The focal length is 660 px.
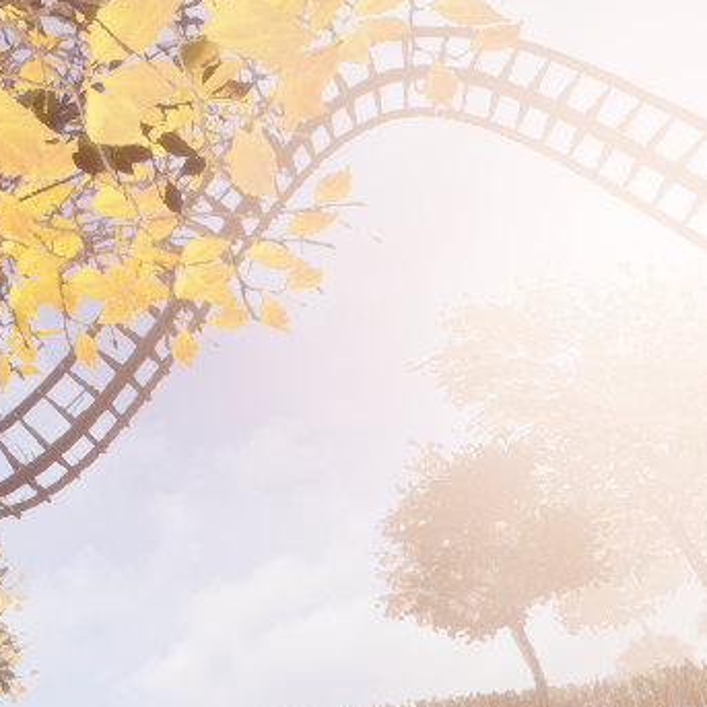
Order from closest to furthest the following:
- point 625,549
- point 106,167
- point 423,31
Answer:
point 106,167
point 423,31
point 625,549

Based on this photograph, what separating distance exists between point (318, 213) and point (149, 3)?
2.56 meters

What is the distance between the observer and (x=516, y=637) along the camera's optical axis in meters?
41.0

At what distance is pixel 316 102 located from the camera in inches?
153

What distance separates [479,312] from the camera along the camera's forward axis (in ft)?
156

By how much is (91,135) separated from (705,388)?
115ft

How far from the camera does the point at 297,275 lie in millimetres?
6103

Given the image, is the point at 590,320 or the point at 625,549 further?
the point at 625,549

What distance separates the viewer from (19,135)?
369 centimetres

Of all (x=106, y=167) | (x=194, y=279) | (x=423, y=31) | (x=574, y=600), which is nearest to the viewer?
(x=106, y=167)

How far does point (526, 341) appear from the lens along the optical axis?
3896 centimetres

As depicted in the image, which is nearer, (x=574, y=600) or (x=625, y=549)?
(x=625, y=549)

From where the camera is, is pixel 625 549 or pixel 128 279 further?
pixel 625 549

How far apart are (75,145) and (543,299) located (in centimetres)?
3849

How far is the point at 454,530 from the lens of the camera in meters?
30.3

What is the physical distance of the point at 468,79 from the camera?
67.6 ft

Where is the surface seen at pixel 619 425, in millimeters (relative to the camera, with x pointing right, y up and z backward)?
(13020, -3970, -34849)

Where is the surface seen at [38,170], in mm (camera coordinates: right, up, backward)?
(-1798, 1009, -3728)

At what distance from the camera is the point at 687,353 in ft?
123

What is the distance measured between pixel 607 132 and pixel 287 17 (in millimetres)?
16618

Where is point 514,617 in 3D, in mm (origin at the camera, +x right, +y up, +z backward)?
(7010, -11872, -28918)

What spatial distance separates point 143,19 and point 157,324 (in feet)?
43.8

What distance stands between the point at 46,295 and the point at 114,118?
1536 mm
